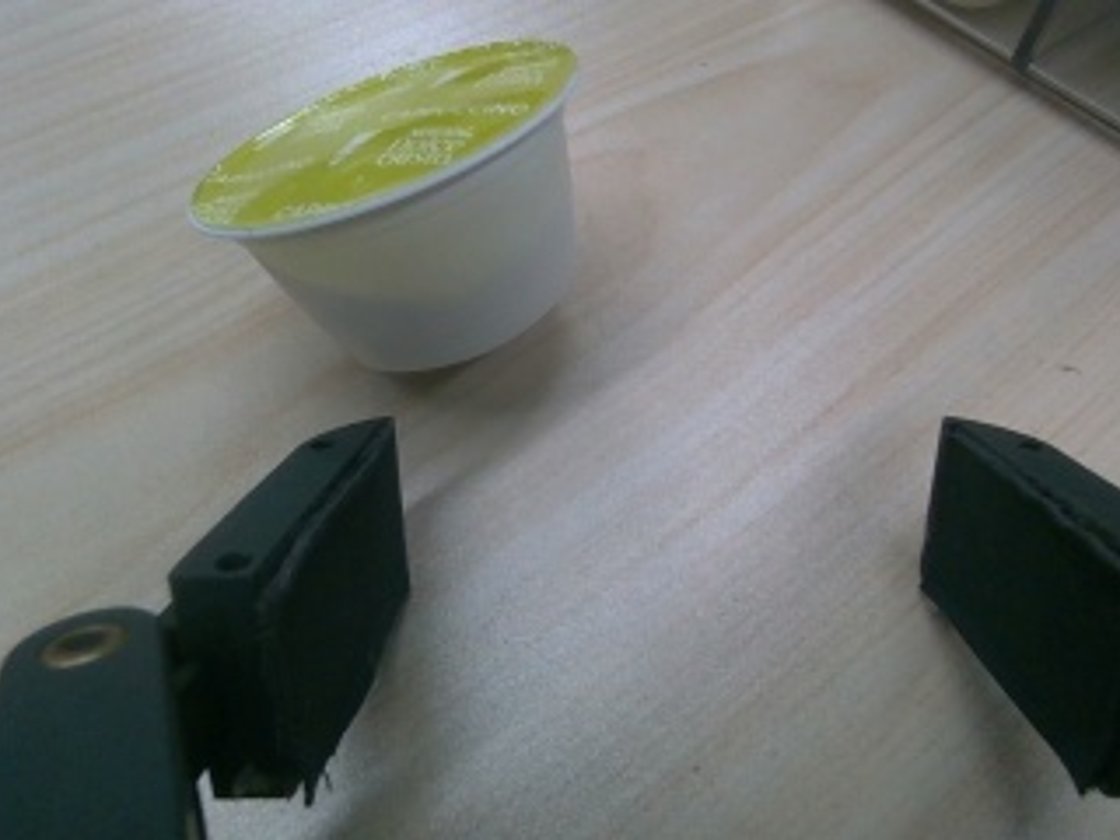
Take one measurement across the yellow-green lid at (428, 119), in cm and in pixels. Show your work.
Physical size ≈ 5.3 cm
Edge pixels: (190, 215), (574, 62)
Size in pixels = √((574 − 190)² + (215 − 62)²) = 413 px
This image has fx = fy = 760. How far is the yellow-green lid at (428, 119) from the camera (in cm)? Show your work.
Depth = focal length × physical size ÷ size in pixels = 760 × 5.3 ÷ 413 = 9.8 cm
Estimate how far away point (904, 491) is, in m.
0.114
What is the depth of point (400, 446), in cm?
11.8
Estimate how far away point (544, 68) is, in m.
0.099
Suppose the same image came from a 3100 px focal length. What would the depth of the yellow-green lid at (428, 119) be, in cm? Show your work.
Depth = focal length × physical size ÷ size in pixels = 3100 × 5.3 ÷ 413 = 39.8 cm
